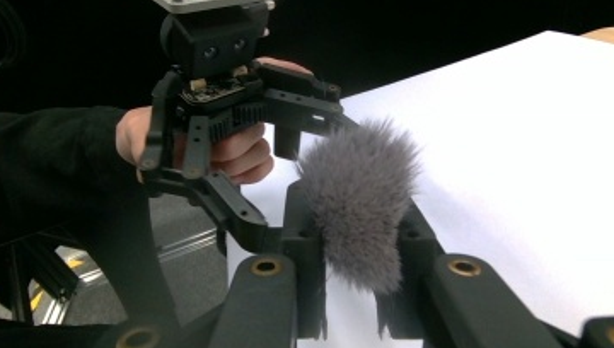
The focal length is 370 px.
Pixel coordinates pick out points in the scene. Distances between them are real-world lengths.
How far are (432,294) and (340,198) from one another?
0.089 feet

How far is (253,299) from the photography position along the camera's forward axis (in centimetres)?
6.2

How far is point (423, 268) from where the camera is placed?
0.075 meters

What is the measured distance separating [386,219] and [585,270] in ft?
0.740

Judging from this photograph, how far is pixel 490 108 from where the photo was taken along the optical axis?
40.9 centimetres

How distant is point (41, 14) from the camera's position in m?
0.922

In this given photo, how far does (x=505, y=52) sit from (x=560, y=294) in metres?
0.399

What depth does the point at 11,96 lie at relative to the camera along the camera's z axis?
1004 mm

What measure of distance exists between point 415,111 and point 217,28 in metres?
0.295

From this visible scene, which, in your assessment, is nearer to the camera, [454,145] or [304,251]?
[304,251]

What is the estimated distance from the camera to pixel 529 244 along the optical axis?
0.254 meters

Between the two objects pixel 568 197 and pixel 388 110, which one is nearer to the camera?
pixel 568 197

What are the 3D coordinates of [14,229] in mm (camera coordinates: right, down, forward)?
(-291, 55, 366)

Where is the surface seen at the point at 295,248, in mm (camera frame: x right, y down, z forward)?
(-2, 16, 78)

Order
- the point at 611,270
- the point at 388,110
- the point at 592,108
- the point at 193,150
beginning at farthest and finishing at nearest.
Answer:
1. the point at 388,110
2. the point at 592,108
3. the point at 611,270
4. the point at 193,150

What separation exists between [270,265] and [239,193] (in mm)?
101

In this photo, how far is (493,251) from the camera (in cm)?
25.8

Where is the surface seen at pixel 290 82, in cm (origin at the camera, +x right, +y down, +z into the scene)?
(-1.1, -6.0, 24.5)

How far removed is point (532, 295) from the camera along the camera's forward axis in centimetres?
22.4

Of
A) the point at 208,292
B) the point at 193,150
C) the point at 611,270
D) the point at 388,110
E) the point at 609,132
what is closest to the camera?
the point at 193,150

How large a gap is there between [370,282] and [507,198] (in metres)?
0.264

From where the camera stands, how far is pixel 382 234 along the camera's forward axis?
0.250 feet

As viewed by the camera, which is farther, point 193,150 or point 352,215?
point 193,150
